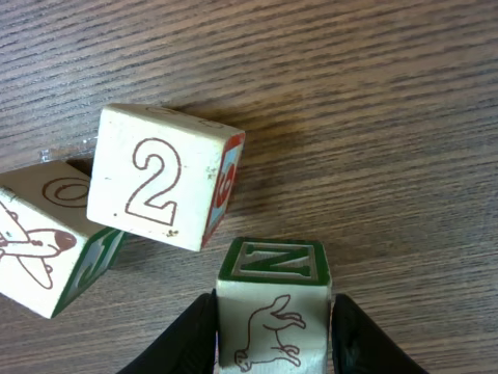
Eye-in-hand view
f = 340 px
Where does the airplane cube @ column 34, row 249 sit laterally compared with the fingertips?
left: 62 mm

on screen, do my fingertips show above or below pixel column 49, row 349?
above

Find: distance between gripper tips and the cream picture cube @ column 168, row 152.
52 mm

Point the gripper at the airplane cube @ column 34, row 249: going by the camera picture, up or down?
up

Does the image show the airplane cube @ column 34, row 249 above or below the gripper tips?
above

